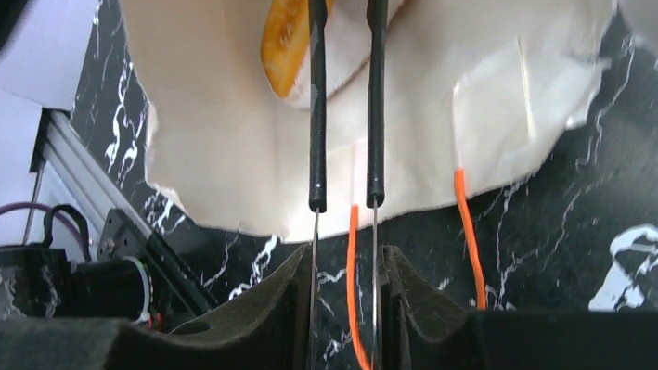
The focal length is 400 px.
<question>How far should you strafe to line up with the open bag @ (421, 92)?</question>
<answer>4.0 centimeters right, more or less.</answer>
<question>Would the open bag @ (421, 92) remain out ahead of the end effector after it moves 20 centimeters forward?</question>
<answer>No.</answer>
